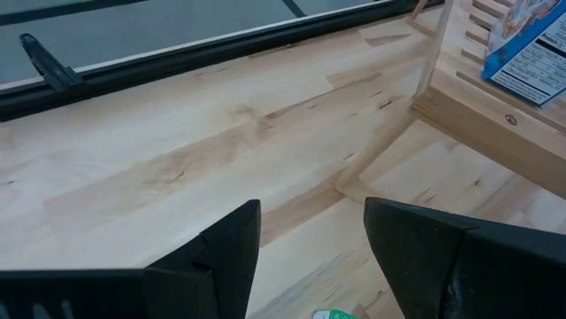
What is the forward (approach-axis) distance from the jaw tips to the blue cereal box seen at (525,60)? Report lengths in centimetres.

The blue cereal box seen at (525,60): 8.6 centimetres.

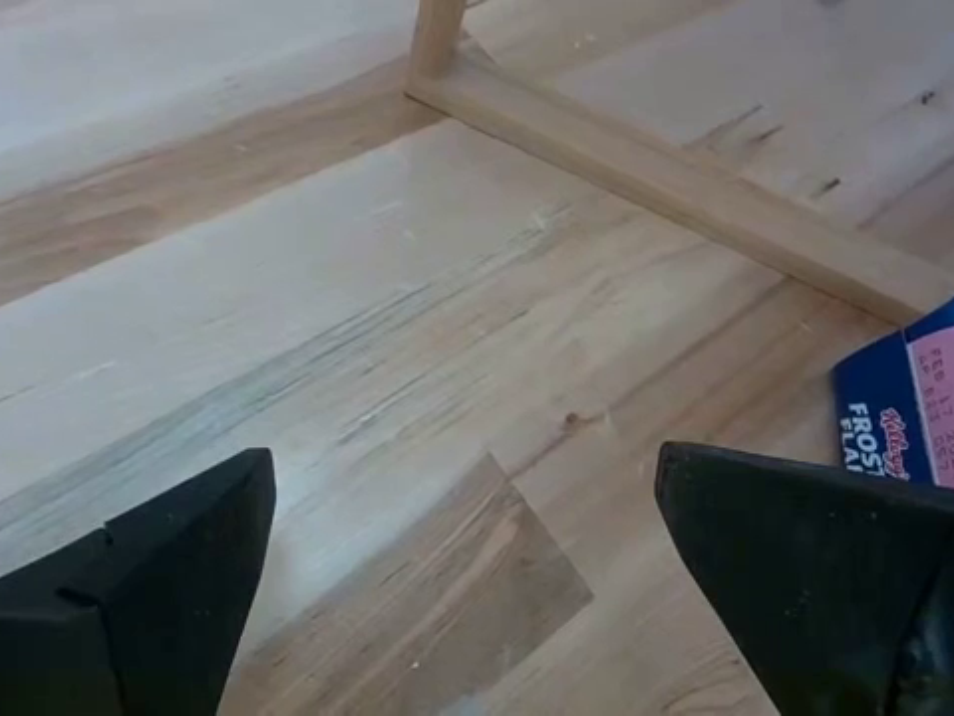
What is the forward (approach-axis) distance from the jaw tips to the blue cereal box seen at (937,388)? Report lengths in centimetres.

The blue cereal box seen at (937,388): 3.8 centimetres.

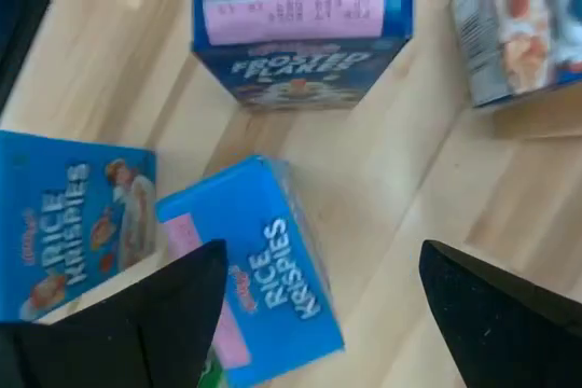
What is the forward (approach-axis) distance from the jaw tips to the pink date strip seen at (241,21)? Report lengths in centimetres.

The pink date strip seen at (241,21): 2.1 centimetres.

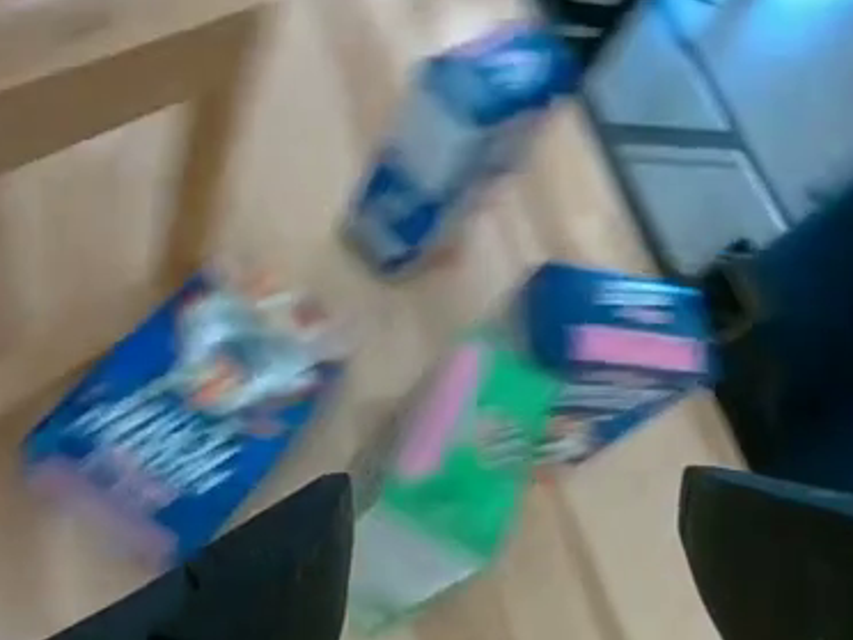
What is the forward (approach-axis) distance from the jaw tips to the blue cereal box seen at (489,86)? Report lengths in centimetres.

The blue cereal box seen at (489,86): 23.5 centimetres.

